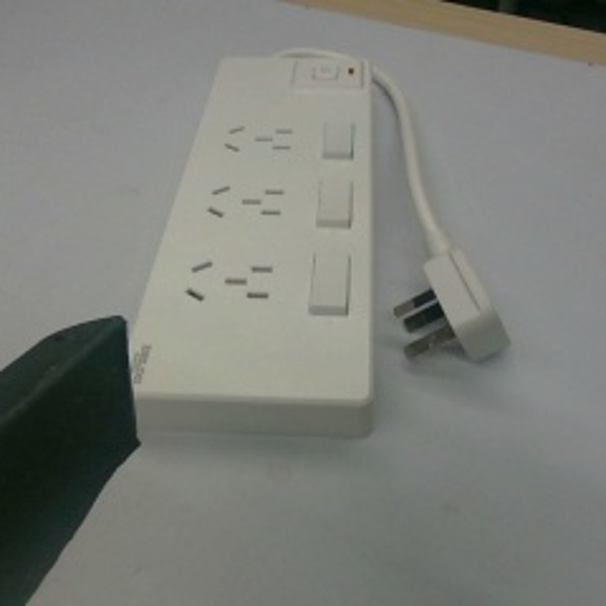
I'm curious how wide the power strip is.
8.4 cm.
What's the depth of the plug in this frame?
19.3 cm.
